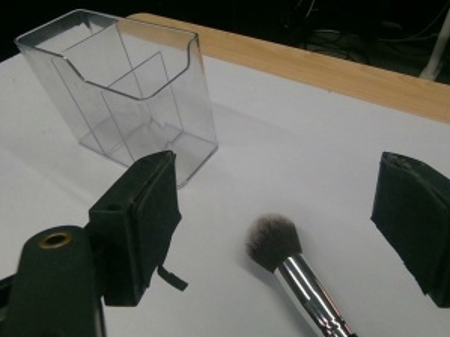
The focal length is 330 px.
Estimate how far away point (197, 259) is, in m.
0.21
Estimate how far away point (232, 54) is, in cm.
43.5
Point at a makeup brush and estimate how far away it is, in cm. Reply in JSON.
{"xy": [274, 248], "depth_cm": 19.1}
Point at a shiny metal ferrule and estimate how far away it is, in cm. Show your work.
Location: (303, 288)
Opposite edges: (299, 309), (326, 292)
Size in pixels = sqrt((326 - 299)^2 + (309 - 292)^2) = 32 px
Physical size: about 1.7 cm
Depth = focal length * physical size / size in pixels = 330 * 1.7 / 32 = 17.5 cm
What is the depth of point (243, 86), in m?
0.35
